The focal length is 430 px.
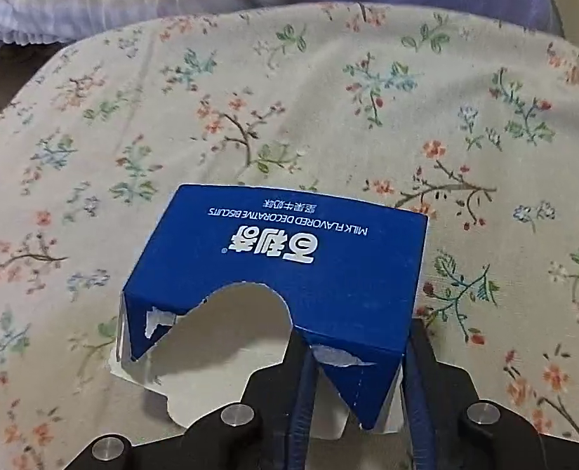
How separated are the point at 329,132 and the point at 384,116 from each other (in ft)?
0.10

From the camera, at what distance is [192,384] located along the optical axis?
0.423 feet

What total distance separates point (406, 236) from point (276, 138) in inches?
4.48

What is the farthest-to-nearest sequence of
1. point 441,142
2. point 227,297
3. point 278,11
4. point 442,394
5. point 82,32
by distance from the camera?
1. point 82,32
2. point 278,11
3. point 441,142
4. point 227,297
5. point 442,394

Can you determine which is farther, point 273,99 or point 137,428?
point 273,99

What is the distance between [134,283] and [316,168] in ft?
0.35

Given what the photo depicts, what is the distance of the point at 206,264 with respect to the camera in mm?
130

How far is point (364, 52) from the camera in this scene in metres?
0.24

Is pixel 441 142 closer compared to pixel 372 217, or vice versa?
pixel 372 217

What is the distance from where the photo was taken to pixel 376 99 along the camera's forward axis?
21.7cm

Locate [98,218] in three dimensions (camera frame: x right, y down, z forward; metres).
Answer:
(-0.101, -0.008, 0.212)

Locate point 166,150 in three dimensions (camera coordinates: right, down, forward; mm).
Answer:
(-69, -46, 231)

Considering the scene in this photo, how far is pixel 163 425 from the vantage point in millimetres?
149

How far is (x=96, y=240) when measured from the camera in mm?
204

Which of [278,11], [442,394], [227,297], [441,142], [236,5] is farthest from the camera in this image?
[236,5]

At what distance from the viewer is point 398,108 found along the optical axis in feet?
0.69

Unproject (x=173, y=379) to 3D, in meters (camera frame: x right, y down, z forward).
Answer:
(-0.038, 0.046, 0.131)

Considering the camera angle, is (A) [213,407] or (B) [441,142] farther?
(B) [441,142]

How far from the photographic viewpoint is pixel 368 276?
118 millimetres

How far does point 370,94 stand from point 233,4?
0.19 metres

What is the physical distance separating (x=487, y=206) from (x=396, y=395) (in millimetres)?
102

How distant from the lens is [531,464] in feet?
0.19

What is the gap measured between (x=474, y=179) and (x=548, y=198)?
0.04m
